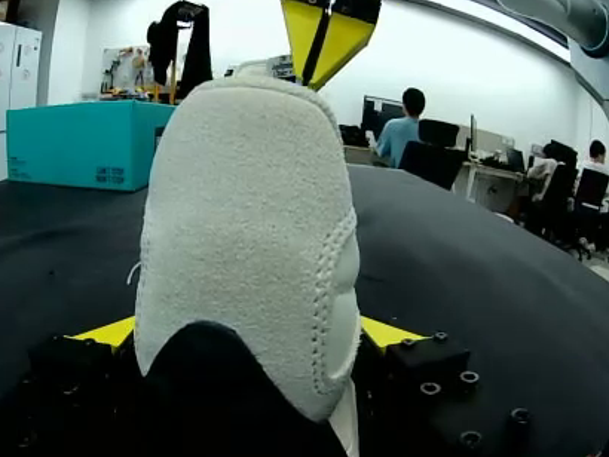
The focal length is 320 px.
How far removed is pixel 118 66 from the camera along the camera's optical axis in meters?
2.729

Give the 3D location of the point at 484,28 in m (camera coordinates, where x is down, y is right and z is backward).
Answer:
(-2.330, 2.380, -2.828)

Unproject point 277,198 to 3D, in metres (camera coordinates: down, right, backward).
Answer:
(-0.007, -0.006, -0.070)

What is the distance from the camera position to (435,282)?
25.4 cm

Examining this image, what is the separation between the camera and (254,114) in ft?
0.234

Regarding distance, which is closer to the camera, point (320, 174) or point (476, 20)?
point (320, 174)

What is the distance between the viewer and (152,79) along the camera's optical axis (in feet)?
9.183

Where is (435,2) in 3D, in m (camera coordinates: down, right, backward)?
(-2.407, 1.597, -2.590)

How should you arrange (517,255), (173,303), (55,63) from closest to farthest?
(173,303) → (517,255) → (55,63)

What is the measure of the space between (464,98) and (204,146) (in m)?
3.823

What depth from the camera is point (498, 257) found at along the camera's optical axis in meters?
0.322

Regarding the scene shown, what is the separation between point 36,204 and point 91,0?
13.621 ft

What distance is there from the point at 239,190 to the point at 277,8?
11.497ft

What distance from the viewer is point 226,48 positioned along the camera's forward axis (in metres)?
2.796

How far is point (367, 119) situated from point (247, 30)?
1.557m

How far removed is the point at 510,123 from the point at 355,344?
4247 millimetres

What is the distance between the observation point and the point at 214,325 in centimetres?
6.5

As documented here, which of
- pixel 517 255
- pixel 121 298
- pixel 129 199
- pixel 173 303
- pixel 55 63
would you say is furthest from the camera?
pixel 55 63

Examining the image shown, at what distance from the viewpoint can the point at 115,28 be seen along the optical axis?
2610mm

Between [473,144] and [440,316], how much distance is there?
134.17 inches

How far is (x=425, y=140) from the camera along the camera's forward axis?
6.119 feet

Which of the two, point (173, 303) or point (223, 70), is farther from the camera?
point (223, 70)

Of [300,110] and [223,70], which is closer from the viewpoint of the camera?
[300,110]
